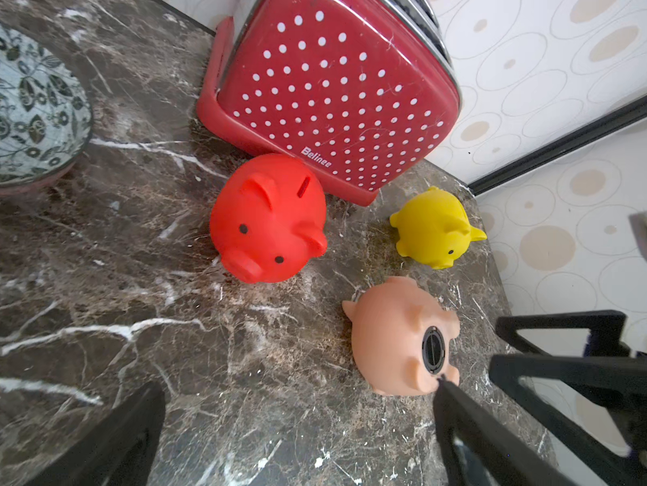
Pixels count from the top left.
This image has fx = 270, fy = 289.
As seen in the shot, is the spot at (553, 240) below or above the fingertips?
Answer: Above.
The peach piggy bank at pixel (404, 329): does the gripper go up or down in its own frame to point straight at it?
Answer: Down.
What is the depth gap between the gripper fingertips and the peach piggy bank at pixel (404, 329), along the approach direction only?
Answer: 14.4 cm.
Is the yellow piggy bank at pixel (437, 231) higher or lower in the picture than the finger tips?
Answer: Higher.
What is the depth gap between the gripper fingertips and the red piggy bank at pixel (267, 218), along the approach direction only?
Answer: 13.4 cm.
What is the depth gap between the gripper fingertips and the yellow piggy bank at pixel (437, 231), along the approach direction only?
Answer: 30.5 cm.
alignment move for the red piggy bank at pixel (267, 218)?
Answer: Left: 2.3 cm; up: 0.9 cm.
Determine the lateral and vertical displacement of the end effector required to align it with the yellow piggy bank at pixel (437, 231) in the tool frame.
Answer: Right: 20.8 cm; down: 8.1 cm.
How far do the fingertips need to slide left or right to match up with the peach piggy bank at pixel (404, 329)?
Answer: Right: 10.8 cm.
